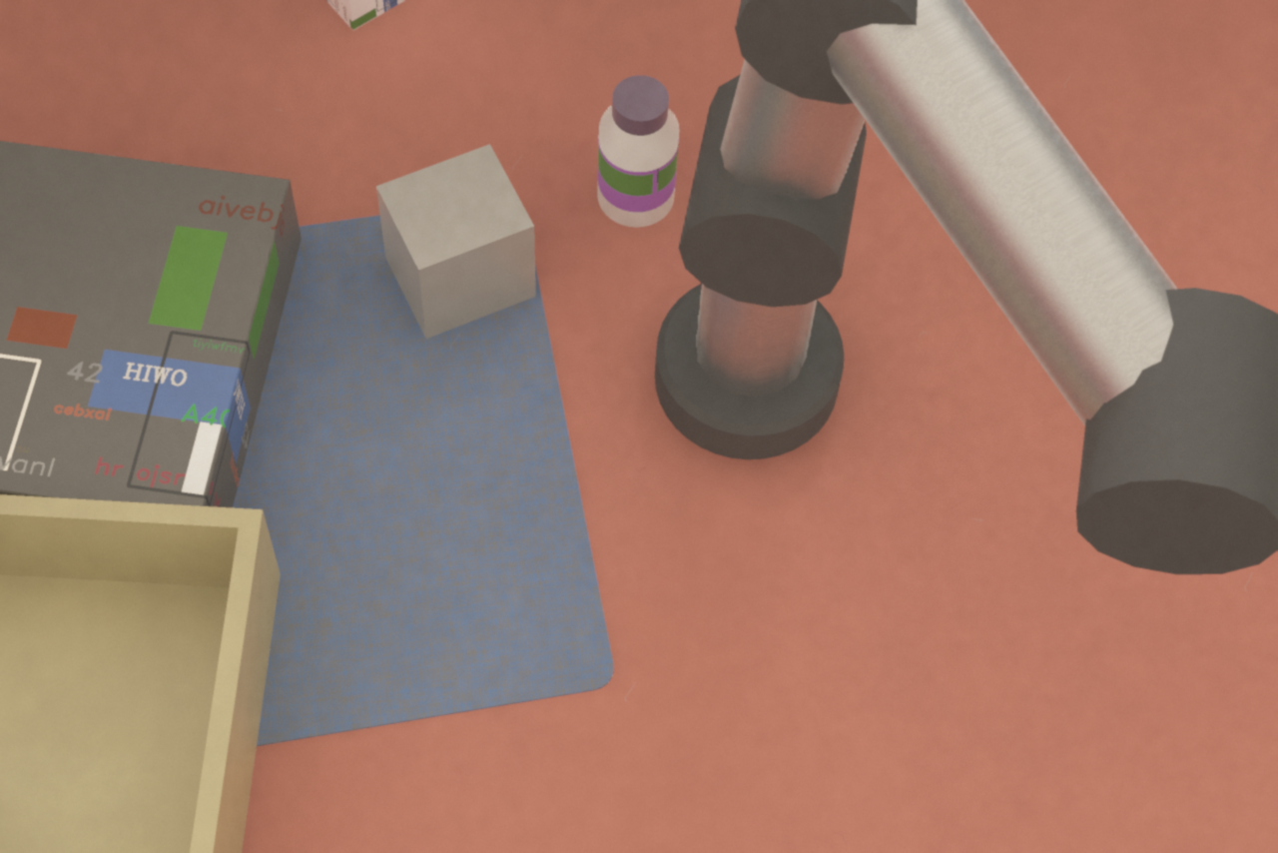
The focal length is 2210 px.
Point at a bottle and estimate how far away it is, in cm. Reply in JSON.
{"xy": [637, 153], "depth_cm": 118.0}
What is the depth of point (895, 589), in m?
1.137
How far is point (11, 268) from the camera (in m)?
1.143
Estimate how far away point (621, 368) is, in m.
1.195
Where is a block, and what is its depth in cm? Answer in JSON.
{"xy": [457, 240], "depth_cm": 114.6}
